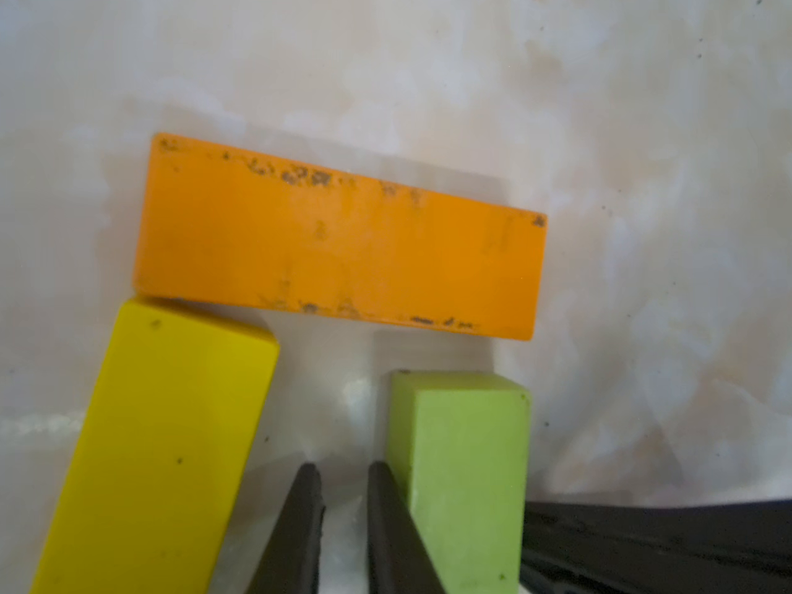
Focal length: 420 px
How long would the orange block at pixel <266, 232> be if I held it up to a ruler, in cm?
8.5 cm
